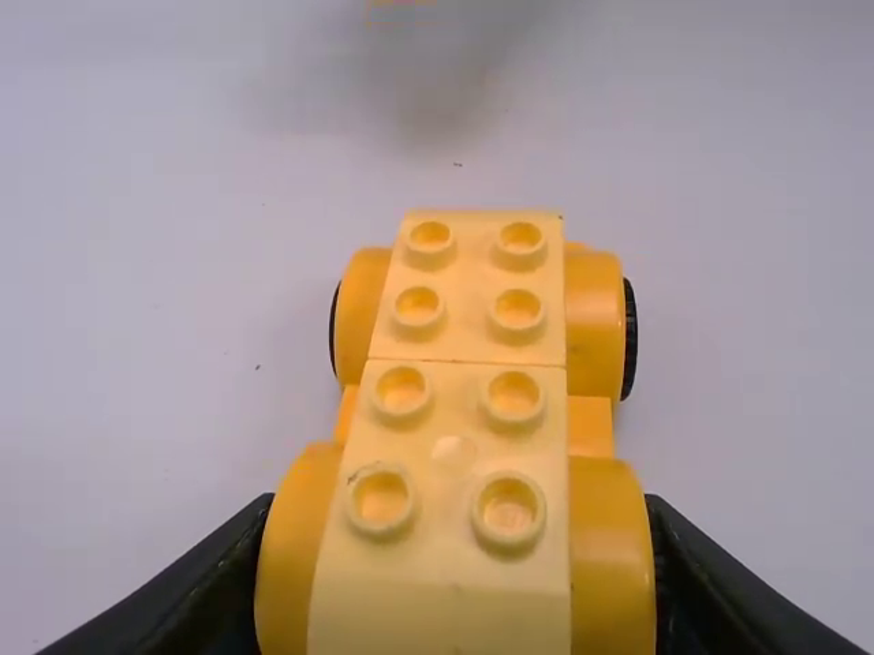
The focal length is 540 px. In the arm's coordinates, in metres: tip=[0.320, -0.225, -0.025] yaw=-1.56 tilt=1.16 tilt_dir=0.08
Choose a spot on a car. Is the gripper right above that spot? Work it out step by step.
Car: at (458, 452)
Where the gripper would land: (451, 525)
Error right in the picture ≈ 0.006 m
Error up in the picture ≈ 0.001 m
Picture right, in the arm's axes = (cos(yaw), sin(yaw)) = (cos(-1.56), sin(-1.56)) = (0.011, -1.000)
Picture up, in the arm's axes = (-sin(yaw), cos(yaw)) = (1.000, 0.011)
Move = error right · picture right + error up · picture up = 0.006 · (0.011, -1.000) + 0.001 · (1.000, 0.011) = (0.001, -0.006) m
Target = tip + move = (0.320, -0.225) + (0.001, -0.006) = (0.321, -0.231) m
Distance to move = √(0.001² + (-0.006)²) = 0.006 m
Lined up (within 0.02 m)? 0.006 < 0.02, so yes
